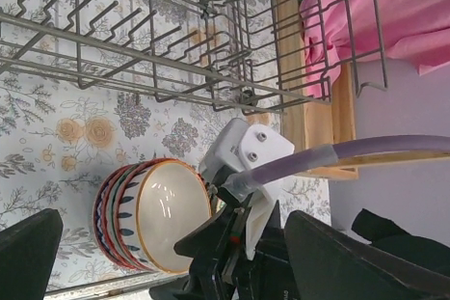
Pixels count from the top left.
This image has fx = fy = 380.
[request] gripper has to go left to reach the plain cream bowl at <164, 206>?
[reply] Yes
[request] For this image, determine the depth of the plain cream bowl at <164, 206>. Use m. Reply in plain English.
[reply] Approximately 0.417 metres.
